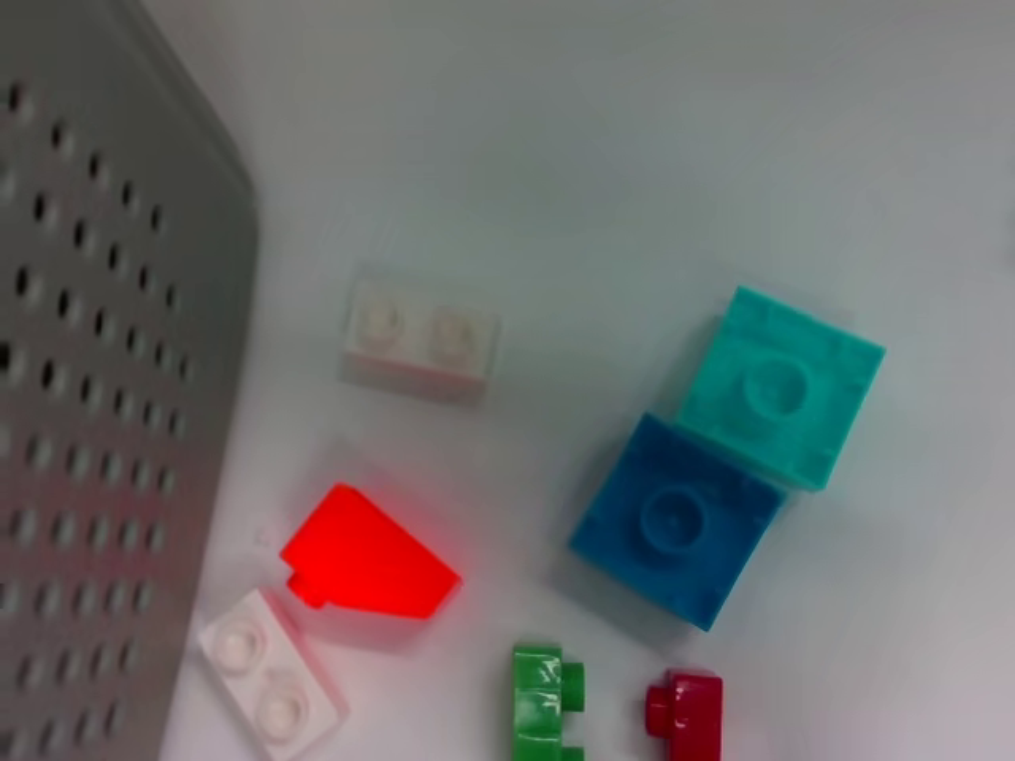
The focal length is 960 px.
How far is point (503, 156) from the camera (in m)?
0.221
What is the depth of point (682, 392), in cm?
20.8
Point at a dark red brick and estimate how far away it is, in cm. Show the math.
Position in the image: (685, 707)
Opposite edges: (644, 715), (722, 715)
Apparent size = 722 − 644 = 78 px
Physical size ≈ 1.5 cm
Depth = focal length × physical size / apparent size = 960 × 1.5 / 78 = 18.5 cm
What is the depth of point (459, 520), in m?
0.207
